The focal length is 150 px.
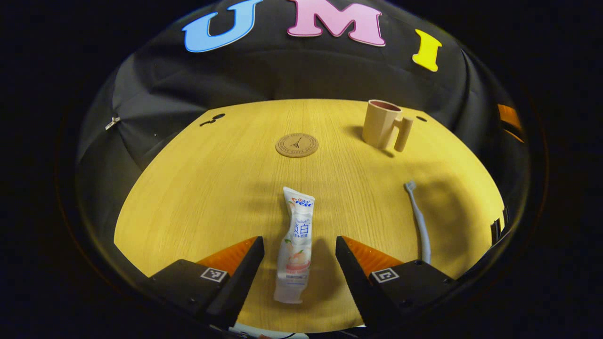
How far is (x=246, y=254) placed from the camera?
0.104 meters

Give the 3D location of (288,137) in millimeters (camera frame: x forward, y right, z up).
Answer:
(333, -30, 94)

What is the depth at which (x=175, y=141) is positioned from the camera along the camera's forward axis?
365 mm

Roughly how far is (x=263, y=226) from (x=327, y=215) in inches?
3.43

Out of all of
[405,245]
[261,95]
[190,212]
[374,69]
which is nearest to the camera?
[405,245]

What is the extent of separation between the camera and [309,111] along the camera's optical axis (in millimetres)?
453

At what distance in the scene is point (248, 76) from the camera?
1.460 ft

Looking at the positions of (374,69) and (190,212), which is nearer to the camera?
(190,212)

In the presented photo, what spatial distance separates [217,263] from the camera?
0.082 m

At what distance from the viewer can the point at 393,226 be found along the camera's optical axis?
173mm

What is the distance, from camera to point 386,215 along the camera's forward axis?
0.613 feet

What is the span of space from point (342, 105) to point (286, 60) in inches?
11.39

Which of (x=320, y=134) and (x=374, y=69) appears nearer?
(x=320, y=134)

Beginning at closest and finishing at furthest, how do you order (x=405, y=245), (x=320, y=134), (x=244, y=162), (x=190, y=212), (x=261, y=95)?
(x=405, y=245), (x=190, y=212), (x=244, y=162), (x=320, y=134), (x=261, y=95)

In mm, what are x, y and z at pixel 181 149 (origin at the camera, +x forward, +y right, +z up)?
(330, -347, 81)

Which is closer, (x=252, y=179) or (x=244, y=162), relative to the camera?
(x=252, y=179)

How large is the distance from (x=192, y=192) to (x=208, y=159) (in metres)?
0.101

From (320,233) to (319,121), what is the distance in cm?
33.6

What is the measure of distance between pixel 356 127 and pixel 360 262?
37.2cm

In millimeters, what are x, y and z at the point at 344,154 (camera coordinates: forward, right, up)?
(288, 85, 43)

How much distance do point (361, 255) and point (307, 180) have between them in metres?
0.160

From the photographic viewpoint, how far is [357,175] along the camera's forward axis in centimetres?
24.7

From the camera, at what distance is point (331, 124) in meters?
0.385
